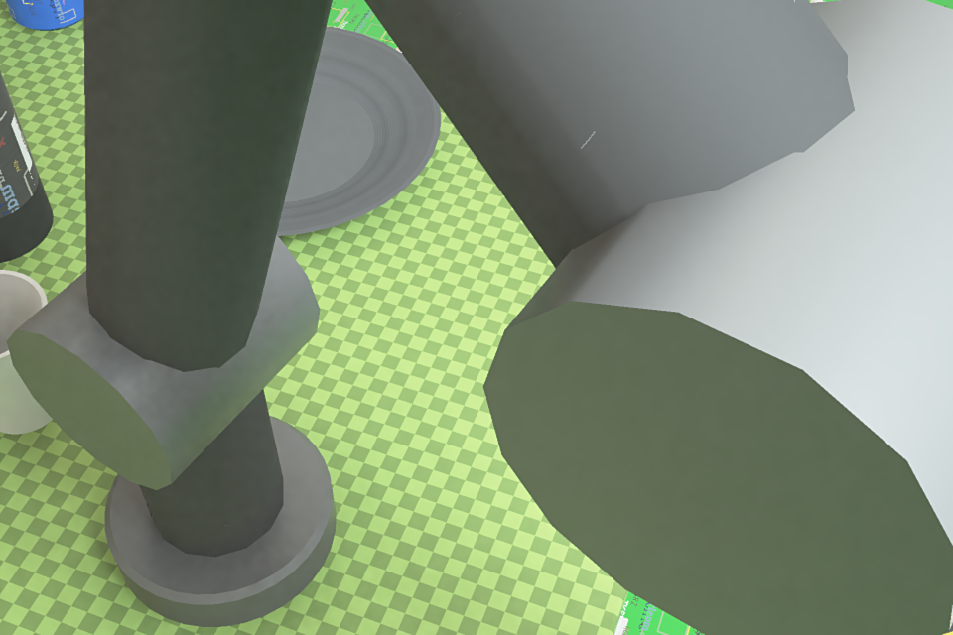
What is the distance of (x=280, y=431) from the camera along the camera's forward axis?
2.346ft

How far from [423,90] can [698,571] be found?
0.737m

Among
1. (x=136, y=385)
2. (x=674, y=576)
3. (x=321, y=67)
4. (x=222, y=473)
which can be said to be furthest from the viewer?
(x=321, y=67)

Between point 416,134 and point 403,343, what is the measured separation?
0.634 ft

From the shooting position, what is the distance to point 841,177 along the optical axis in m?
0.219

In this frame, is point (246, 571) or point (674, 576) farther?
point (246, 571)

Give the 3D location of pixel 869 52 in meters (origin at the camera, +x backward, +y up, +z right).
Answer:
(-0.243, 0.054, 0.080)

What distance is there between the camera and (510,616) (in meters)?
0.677

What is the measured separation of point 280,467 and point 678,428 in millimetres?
489

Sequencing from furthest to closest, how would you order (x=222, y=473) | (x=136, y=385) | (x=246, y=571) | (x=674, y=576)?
(x=246, y=571)
(x=222, y=473)
(x=136, y=385)
(x=674, y=576)

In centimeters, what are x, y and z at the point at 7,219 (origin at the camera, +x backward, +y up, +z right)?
(-82.6, 6.7, -32.3)

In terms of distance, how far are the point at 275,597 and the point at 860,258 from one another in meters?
0.519

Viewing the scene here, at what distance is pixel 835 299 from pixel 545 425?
69 mm

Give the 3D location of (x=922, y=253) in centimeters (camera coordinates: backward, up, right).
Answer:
(-21.1, 1.1, 7.8)

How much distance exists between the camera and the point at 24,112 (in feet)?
3.129

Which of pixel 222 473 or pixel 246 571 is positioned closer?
pixel 222 473

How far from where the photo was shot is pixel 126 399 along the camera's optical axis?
50.6 centimetres

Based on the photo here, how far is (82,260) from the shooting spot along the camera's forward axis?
0.851 m

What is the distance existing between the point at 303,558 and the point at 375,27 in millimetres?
1936

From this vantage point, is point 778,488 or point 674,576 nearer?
point 778,488

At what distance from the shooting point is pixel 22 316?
2.461 ft

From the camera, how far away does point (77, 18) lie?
1020 millimetres

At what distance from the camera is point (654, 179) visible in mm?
227
